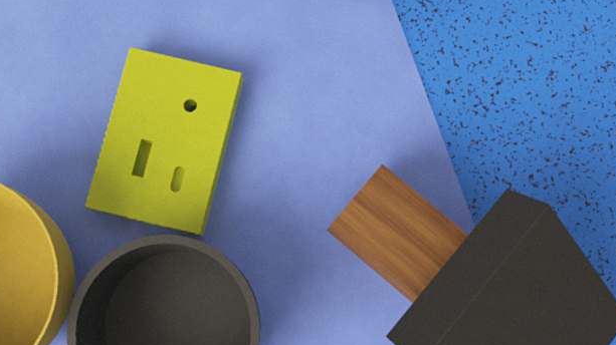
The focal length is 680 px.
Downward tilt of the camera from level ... 81°
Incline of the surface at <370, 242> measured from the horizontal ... 0°
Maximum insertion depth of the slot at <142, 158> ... 1cm
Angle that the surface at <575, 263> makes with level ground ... 36°
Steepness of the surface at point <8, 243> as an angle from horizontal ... 0°
